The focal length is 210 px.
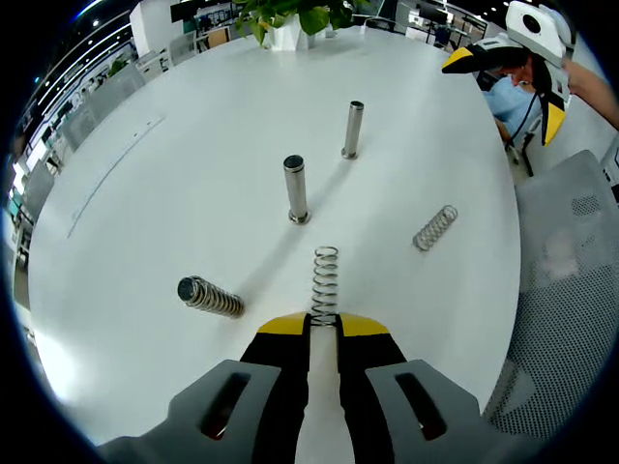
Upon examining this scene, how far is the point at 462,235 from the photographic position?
15.2 cm

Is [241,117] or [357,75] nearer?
[241,117]

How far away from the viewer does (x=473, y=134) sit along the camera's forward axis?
0.238 metres

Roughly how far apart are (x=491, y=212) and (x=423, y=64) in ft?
1.938

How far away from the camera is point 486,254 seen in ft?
0.468

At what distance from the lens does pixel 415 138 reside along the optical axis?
0.213 m

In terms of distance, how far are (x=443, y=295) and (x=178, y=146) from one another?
1.071 feet

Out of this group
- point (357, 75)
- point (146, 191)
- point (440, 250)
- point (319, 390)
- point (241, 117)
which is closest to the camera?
point (319, 390)

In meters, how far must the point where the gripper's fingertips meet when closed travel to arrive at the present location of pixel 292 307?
0.023

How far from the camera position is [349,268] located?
5.47 inches

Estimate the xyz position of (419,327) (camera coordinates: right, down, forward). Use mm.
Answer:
(70, 70, 118)

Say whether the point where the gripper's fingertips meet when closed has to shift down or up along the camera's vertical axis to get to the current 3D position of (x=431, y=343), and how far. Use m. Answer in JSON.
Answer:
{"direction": "down", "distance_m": 0.024}

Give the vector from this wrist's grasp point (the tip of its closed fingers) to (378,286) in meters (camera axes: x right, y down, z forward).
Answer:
(0.037, -0.017, 0.017)

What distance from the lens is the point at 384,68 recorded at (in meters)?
0.352

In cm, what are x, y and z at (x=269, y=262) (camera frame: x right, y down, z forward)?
(-3.5, 2.5, 14.0)

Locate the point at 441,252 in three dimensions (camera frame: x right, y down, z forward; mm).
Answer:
(99, 21, 144)

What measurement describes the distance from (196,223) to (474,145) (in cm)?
36.1

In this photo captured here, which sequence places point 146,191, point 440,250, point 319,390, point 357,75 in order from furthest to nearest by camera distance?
point 357,75 > point 146,191 > point 440,250 > point 319,390

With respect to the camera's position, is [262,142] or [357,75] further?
[357,75]

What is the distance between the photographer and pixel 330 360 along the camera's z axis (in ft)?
0.358

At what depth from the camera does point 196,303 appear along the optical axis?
7.5cm

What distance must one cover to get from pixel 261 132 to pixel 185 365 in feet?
0.777

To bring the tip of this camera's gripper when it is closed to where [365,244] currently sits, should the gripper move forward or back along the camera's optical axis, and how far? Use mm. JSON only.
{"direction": "forward", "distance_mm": 32}

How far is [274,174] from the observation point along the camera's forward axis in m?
0.178

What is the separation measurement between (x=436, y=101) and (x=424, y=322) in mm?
366

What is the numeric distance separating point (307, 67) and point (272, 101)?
17.3 cm

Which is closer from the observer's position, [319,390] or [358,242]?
[319,390]
